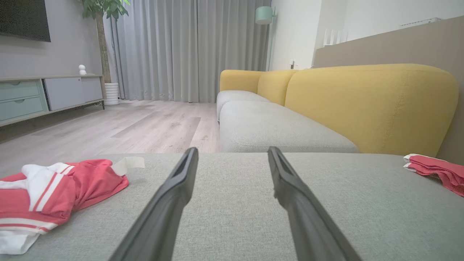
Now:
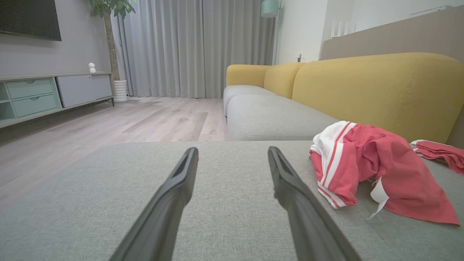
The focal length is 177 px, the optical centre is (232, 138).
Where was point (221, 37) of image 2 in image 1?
[215, 42]
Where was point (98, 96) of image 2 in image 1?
[88, 99]
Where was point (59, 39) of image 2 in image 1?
[48, 40]
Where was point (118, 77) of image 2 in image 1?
[109, 80]
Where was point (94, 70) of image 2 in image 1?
[84, 72]
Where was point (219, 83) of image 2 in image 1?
[213, 87]
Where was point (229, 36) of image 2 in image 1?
[223, 41]
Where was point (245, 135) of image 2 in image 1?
[236, 145]
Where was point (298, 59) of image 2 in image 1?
[291, 66]
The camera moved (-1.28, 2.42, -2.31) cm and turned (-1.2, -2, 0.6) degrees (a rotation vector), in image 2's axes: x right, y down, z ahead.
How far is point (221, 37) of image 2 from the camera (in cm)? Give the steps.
Same point in image 1: (215, 42)
Lens distortion: small
Without the rotation = (215, 42) rotated by (1.2, 2, -0.6) degrees = (220, 38)
Parallax in x = 220 - 221 = -1 px, too small to triangulate
Depth by eye ≈ 342.3 cm
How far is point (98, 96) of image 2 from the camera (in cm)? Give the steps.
Same point in image 1: (88, 99)
Lens distortion: small
Without the rotation = (88, 99) rotated by (1.2, 2, -0.6) degrees = (97, 98)
Parallax in y = 98 - 96 = 2 px, too small to triangulate
Depth by eye ≈ 231.7 cm
